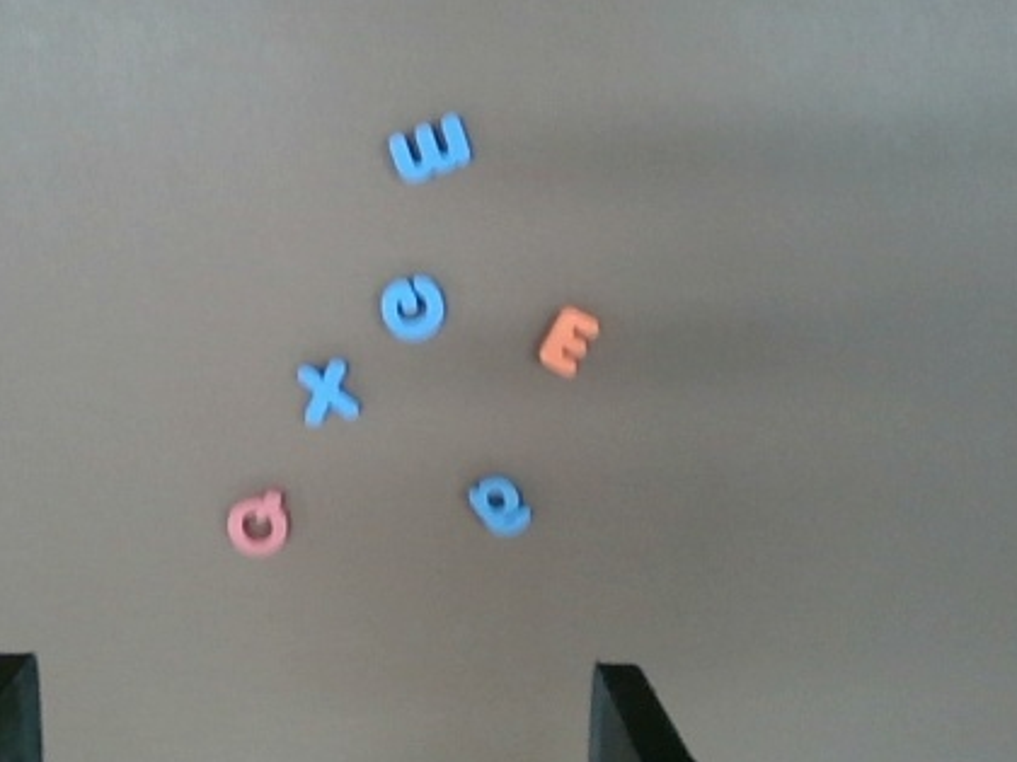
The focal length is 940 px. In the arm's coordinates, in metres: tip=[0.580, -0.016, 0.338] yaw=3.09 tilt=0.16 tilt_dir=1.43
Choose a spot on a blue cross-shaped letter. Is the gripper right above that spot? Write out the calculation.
Blue cross-shaped letter: pixel (328, 397)
Going straight down, the gripper lands at: (364, 313)
Error right in the picture ≈ -0.020 m
Error up in the picture ≈ -0.045 m
Picture right, in the arm's axes = (cos(yaw), sin(yaw)) = (cos(3.09), sin(3.09)) = (-0.999, 0.052)
Picture up, in the arm's axes = (-sin(yaw), cos(yaw)) = (-0.052, -0.999)
Move = error right * picture right + error up * picture up = -0.020 * (-0.999, 0.052) + (-0.045) * (-0.052, -0.999) = (0.022, 0.044) m
Target = tip + move = (0.580, -0.016) + (0.022, 0.044) = (0.602, 0.028) m
Distance to move = sqrt(0.022^2 + 0.044^2) = 0.049 m
Lined up (within 0.02 m)? 0.049 >= 0.02, so no
